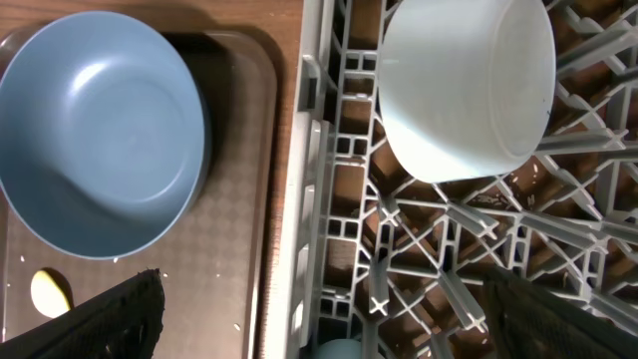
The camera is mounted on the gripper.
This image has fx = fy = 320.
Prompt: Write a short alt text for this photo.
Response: A pale bowl on a brown tray beside a white dish rack with a white dish in it, seen from above.

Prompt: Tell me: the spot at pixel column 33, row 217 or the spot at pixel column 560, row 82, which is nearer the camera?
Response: the spot at pixel column 560, row 82

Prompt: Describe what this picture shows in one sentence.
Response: A light blue-grey bowl sits on a brown tray to the left of a white dish rack holding a white bowl or cup, with dark gripper fingers at the bottom corners.

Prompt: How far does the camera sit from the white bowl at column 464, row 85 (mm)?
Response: around 149 millimeters

